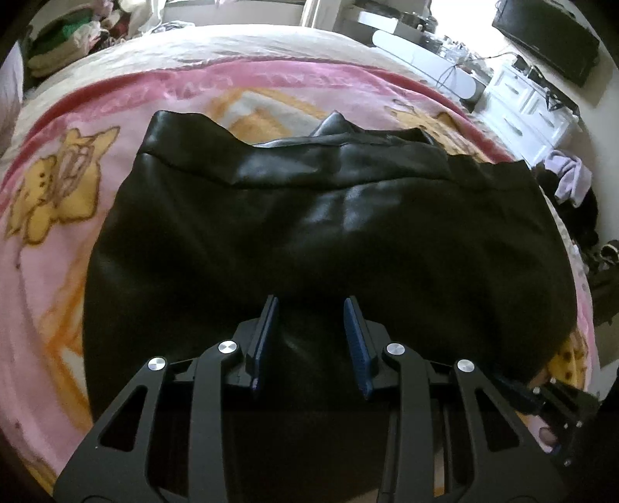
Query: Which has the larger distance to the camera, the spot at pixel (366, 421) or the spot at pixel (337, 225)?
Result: The spot at pixel (337, 225) is further away.
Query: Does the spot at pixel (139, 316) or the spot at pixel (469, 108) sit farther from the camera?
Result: The farther one is the spot at pixel (469, 108).
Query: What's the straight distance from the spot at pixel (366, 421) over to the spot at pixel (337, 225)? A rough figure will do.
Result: About 107 mm.
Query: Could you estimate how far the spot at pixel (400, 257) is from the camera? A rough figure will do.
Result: 131 mm.
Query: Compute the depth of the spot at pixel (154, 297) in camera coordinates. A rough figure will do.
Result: 103 mm, roughly.
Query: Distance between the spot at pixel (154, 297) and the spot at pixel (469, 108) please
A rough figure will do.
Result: It's about 1678 mm.
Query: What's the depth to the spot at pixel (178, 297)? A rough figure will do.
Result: 108 mm, roughly.
